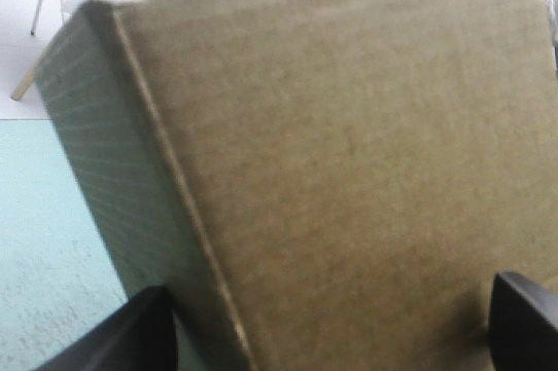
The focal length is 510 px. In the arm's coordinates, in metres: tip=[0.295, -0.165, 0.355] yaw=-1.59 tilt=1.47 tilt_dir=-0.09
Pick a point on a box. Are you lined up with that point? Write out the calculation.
Box: at (350, 168)
Spot straight below the gripper: (332, 316)
Error right in the picture ≈ -0.021 m, after correcting for the viewing angle (in raw pixels, the point is right of the landing spot)
Error up in the picture ≈ -0.002 m
Picture right, in the arm's axes = (cos(yaw), sin(yaw)) = (cos(-1.59), sin(-1.59)) = (-0.019, -1.000)
Picture up, in the arm's axes = (-sin(yaw), cos(yaw)) = (1.000, -0.019)
Move = error right × picture right + error up × picture up = -0.021 × (-0.019, -1.000) + (-0.002) × (1.000, -0.019) = (-0.002, 0.021) m
New position = tip + move = (0.295, -0.165) + (-0.002, 0.021) = (0.293, -0.144) m
Distance to move = √((-0.002)² + 0.021²) = 0.021 m
Lined up (within 0.02 m)? 0.021 ≥ 0.02, so no
